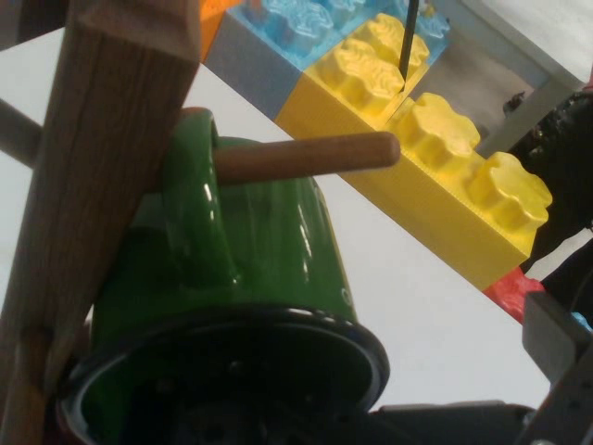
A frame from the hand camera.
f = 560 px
camera-to-green mug @ column 232, row 279 distance ... 124 millimetres
camera-to-point column 440, row 229 distance ... 906 millimetres
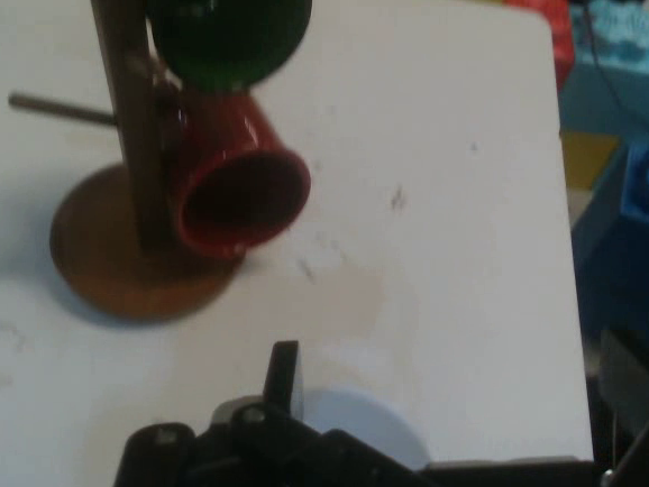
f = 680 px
camera-to-red mug @ column 239, row 177 distance ... 532 millimetres
camera-to-point column 312, row 349 distance ... 506 millimetres
